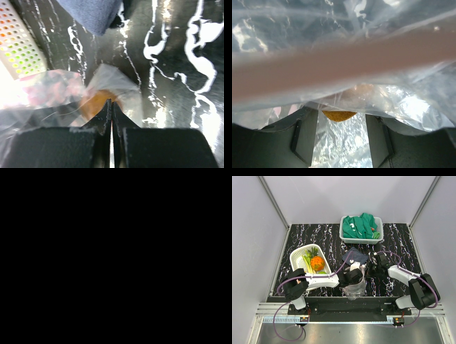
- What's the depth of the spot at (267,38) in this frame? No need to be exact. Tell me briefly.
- Estimated at 145 millimeters.
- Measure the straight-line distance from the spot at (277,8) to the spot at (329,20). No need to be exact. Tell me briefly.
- Approximately 55 millimeters.
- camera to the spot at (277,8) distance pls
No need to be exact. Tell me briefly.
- The depth is 141 millimeters.
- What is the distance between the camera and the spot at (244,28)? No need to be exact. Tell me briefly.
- The depth is 138 millimeters.
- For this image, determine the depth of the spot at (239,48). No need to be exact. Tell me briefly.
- Around 141 millimeters.
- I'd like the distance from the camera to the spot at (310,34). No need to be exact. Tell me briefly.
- Maybe 155 millimeters.
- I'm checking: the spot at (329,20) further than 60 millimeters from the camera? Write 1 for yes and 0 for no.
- 1
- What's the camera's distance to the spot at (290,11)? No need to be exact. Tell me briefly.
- Maybe 145 millimeters.
